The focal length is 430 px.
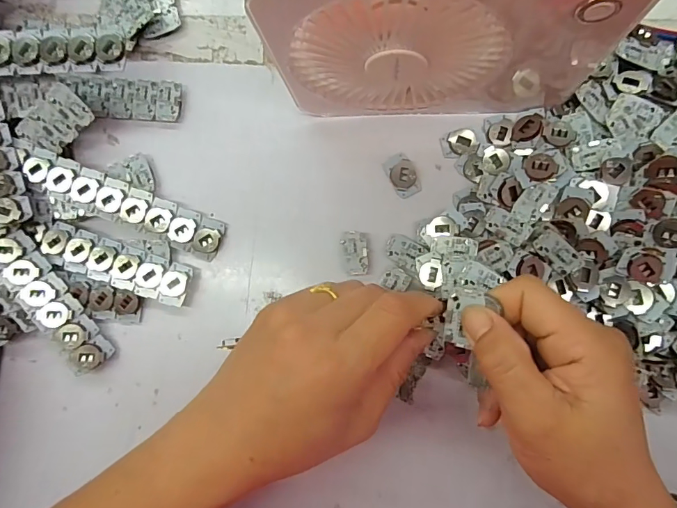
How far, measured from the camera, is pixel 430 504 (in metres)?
0.29

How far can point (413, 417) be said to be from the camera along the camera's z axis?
11.34 inches

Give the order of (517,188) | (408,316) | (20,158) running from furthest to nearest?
(20,158), (517,188), (408,316)

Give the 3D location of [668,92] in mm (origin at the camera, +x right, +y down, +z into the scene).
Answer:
(212, -103, 265)

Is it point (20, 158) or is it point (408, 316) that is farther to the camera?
point (20, 158)

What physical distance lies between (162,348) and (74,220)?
0.373 ft

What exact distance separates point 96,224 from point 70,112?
0.08 m

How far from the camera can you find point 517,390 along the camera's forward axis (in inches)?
7.18

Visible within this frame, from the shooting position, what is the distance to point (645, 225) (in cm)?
25.7

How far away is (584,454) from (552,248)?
0.13 meters

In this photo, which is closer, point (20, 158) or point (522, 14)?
point (522, 14)

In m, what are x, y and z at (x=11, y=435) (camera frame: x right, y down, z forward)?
(-0.241, 0.134, 0.327)

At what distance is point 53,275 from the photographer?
0.31 m

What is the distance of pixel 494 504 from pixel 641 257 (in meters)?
0.18

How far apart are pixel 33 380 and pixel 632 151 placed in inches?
17.41

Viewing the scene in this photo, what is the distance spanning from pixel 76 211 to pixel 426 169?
0.25 metres

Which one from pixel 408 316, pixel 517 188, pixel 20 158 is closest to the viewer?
pixel 408 316

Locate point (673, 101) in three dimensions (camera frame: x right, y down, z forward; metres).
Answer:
(0.214, -0.097, 0.264)

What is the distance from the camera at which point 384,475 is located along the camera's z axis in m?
0.29

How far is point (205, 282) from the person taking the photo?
1.028 ft

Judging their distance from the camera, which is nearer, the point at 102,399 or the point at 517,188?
the point at 517,188

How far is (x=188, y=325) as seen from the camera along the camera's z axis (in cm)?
31.2

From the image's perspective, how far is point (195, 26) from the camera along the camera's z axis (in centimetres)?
32.6
